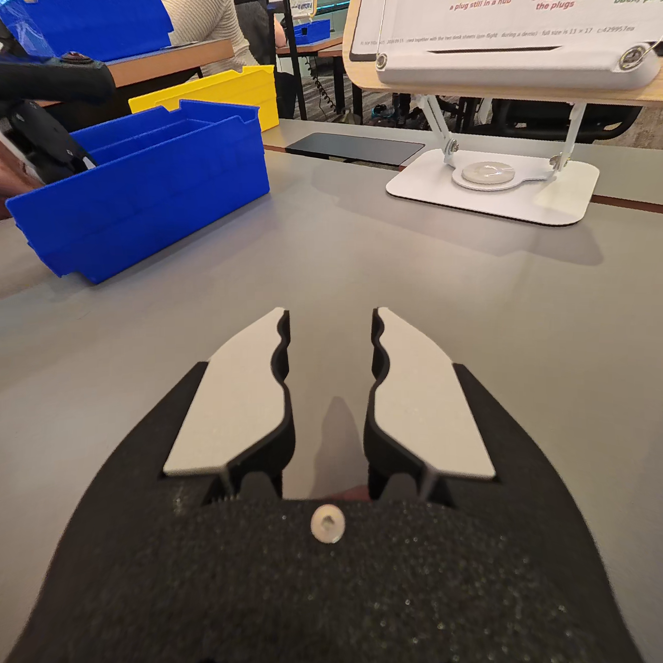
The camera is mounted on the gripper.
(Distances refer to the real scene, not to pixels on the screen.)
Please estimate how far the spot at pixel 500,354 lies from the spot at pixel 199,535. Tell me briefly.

It comes to 212 millimetres.

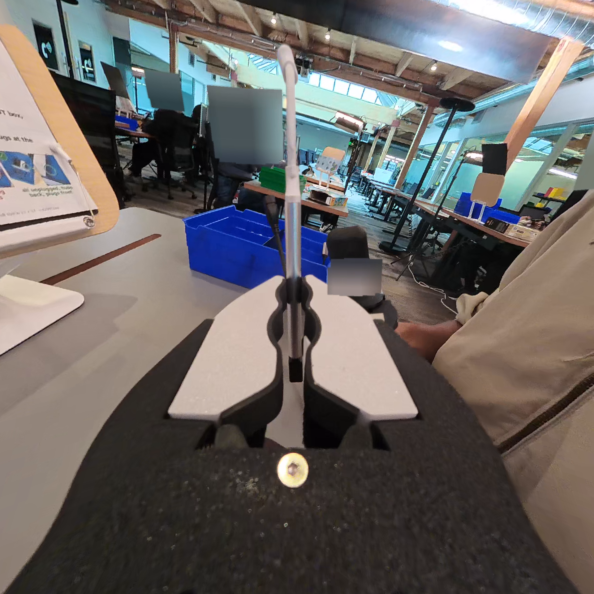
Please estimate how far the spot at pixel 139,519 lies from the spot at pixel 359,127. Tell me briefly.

It comes to 2909 millimetres.

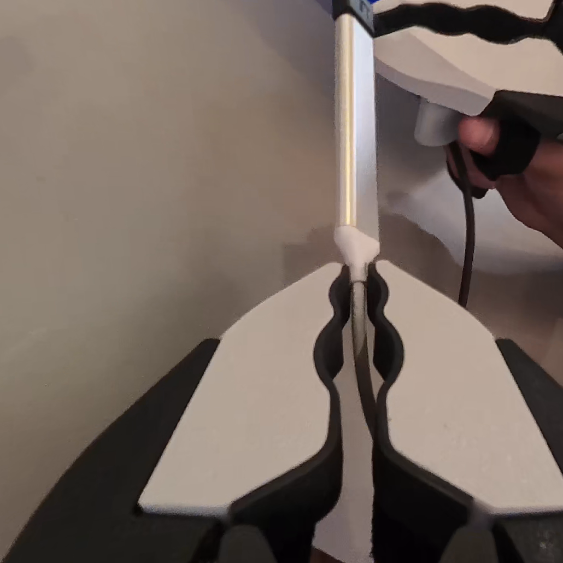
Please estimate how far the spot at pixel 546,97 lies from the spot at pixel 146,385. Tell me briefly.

It comes to 197 millimetres.

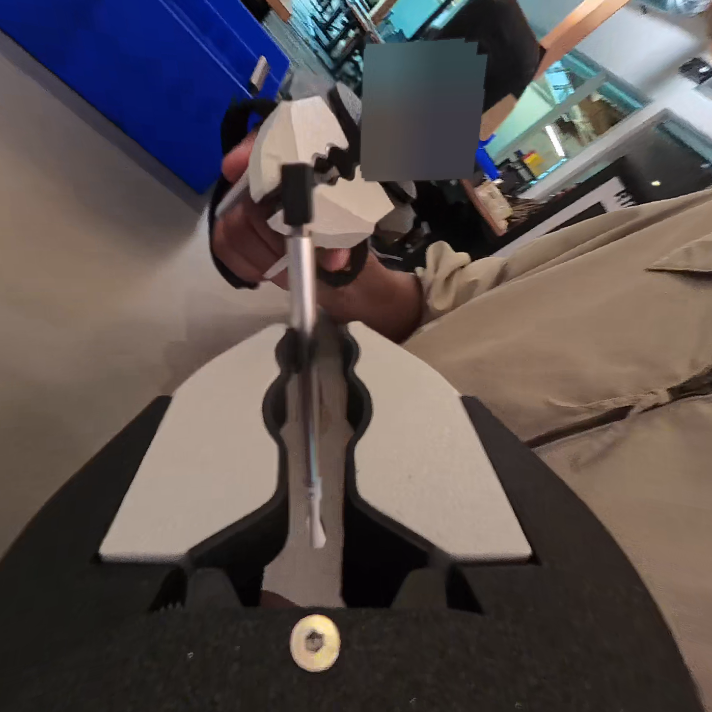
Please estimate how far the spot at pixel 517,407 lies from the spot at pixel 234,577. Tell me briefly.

It comes to 311 millimetres.

